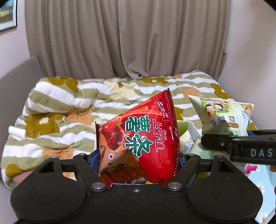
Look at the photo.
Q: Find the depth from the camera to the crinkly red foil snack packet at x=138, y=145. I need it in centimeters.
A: 10.7 centimeters, roughly.
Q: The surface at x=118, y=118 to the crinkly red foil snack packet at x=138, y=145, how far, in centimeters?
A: It comes to 3.3 centimeters.
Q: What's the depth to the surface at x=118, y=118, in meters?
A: It's 0.124 meters away.
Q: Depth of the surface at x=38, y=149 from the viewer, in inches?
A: 18.3 inches, roughly.
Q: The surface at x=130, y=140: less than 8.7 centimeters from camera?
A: no
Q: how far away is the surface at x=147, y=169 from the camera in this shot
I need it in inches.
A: Its depth is about 4.1 inches.
